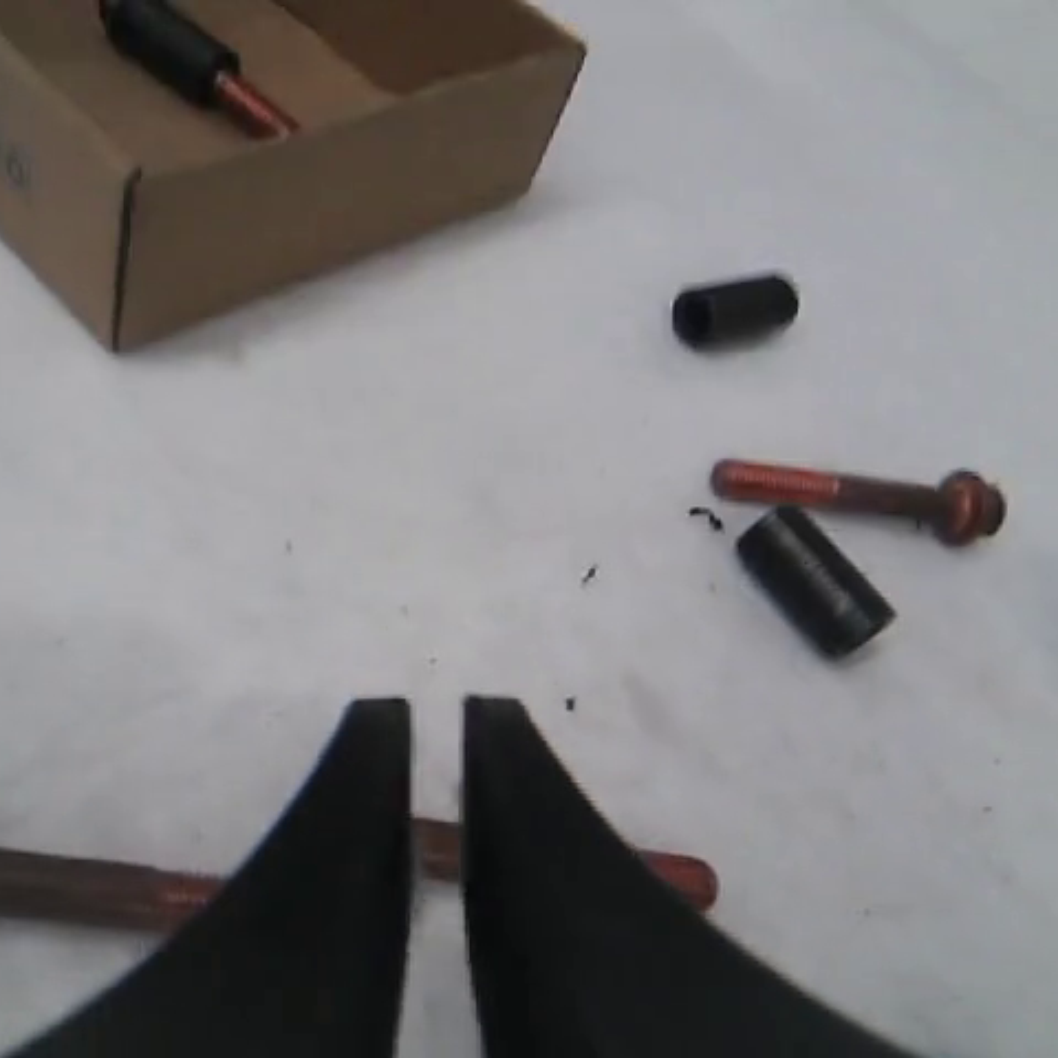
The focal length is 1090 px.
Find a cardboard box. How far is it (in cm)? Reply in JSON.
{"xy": [150, 214], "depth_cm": 21.7}
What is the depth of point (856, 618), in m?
0.234
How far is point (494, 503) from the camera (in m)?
0.246
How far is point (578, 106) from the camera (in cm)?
37.6
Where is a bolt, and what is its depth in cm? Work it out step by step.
Location: (964, 508)
Edge pixels: (722, 497), (1006, 510)
Size in the image = sqrt((1006 - 722)^2 + (510 - 497)^2) = 284 px
Actual size ≈ 7.2 cm
Distance = focal length * actual size / size in the image = 1090 * 7.2 / 284 = 27.6 cm
